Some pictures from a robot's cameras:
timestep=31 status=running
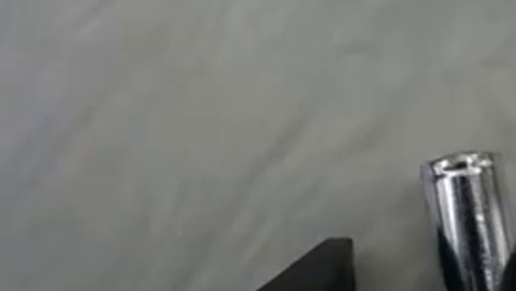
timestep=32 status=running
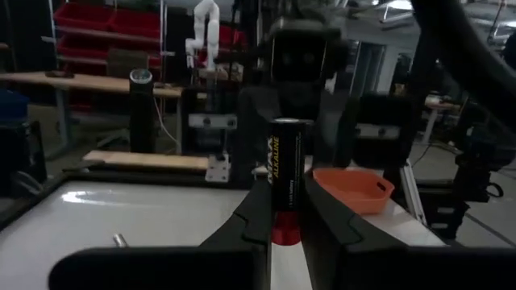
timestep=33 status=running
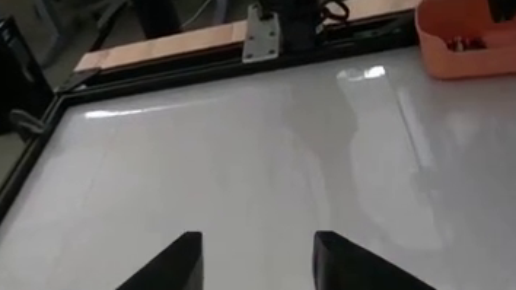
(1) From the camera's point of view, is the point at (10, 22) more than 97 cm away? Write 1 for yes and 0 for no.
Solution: 1
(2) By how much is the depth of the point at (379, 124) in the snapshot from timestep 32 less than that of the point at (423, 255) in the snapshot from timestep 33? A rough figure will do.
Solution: 18 cm
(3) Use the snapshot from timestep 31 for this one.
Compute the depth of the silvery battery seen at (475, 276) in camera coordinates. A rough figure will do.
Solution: 9 cm
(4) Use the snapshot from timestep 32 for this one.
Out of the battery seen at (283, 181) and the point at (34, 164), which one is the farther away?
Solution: the point at (34, 164)
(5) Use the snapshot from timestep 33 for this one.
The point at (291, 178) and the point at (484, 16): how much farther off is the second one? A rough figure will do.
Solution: 10 cm
